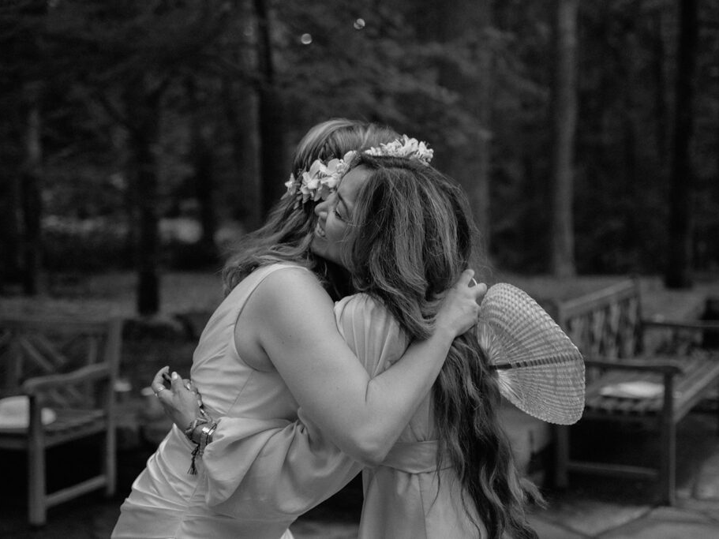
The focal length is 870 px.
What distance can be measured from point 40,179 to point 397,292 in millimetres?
10504

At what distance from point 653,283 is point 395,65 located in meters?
8.74

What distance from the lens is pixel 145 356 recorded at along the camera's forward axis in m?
8.05

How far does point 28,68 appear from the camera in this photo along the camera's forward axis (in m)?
5.90

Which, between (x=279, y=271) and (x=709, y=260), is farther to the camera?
(x=709, y=260)

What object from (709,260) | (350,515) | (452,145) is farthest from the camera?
(709,260)

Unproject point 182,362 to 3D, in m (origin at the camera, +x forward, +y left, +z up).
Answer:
(7.47, 1.51, -0.79)

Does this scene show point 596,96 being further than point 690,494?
Yes

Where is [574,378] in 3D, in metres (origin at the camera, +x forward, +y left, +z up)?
(2.00, -0.49, -0.25)

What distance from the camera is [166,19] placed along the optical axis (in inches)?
230

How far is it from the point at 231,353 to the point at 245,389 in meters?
0.09

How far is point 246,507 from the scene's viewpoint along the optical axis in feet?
6.47

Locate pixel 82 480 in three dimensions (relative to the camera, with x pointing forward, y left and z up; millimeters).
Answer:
(5409, 1710, -1305)

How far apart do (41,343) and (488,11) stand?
563cm

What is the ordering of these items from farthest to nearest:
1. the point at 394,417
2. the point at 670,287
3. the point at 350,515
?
the point at 670,287, the point at 350,515, the point at 394,417

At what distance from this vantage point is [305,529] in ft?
15.4

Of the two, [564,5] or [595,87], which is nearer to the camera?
[564,5]

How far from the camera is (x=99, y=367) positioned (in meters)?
4.96

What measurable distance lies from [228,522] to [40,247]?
12392mm

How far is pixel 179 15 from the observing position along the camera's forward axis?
5.88 meters

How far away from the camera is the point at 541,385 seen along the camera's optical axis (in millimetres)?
2063

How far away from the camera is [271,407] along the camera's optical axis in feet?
6.48

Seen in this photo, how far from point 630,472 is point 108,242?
1715 cm
